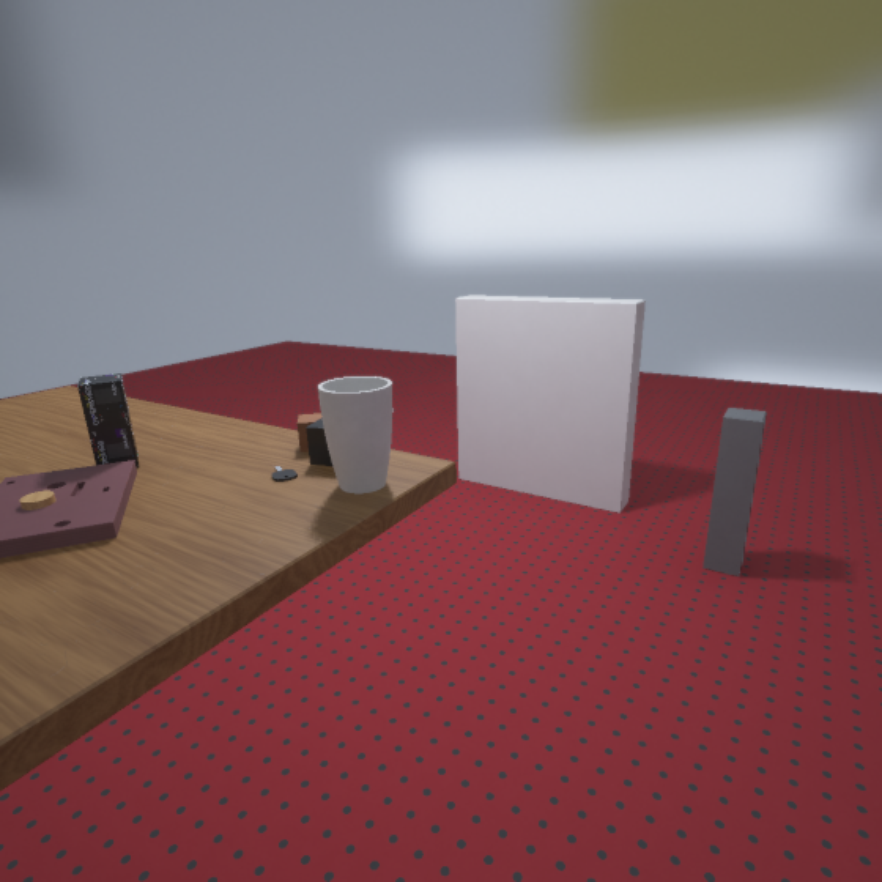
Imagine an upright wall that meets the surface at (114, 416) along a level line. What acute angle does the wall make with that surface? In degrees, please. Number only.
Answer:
0
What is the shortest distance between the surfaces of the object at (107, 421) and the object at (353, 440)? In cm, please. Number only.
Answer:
25.0
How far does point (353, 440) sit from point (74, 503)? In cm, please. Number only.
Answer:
28.0
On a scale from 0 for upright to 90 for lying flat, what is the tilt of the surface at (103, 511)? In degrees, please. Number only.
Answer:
90
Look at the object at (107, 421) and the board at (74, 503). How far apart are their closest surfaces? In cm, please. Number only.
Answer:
1.1
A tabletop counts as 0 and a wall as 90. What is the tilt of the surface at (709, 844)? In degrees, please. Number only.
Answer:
0
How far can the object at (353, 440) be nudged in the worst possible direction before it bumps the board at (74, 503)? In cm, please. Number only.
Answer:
20.7
